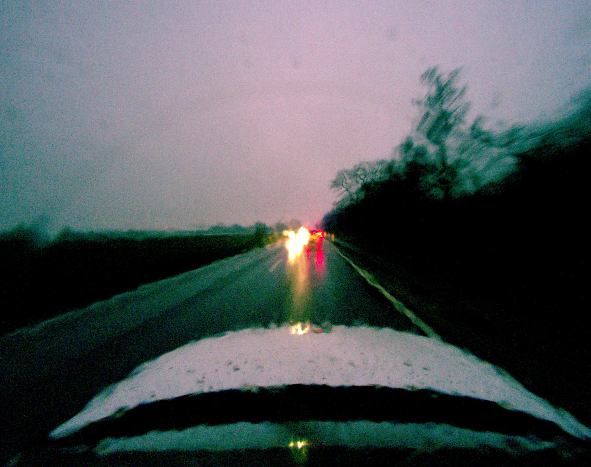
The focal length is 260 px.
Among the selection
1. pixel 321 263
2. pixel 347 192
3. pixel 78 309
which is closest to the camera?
pixel 78 309

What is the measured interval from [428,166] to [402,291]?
1746cm

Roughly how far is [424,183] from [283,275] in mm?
14002

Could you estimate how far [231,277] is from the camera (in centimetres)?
873

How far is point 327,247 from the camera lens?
23860 millimetres

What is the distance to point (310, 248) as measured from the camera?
23999 millimetres

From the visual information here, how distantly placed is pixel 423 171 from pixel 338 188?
78.2 feet

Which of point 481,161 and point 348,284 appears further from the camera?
point 481,161

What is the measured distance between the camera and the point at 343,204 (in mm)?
40329

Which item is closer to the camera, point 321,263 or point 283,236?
point 321,263

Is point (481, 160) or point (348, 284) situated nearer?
point (348, 284)

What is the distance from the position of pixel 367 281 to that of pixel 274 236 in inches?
1188

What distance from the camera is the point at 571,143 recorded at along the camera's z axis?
9519mm

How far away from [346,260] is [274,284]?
640cm

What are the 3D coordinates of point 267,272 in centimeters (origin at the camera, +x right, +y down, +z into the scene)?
(-99, 138, 938)

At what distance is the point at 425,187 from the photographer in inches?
685

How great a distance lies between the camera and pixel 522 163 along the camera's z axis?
988 cm

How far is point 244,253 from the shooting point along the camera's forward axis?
61.9 ft

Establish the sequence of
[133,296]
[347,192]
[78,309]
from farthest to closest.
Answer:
[347,192], [133,296], [78,309]

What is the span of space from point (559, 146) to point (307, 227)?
1740cm

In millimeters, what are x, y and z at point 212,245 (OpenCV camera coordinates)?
(-13840, 2005, 44499)

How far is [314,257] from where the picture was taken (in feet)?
78.3

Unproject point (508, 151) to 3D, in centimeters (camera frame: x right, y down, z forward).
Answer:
(933, -350, 1068)
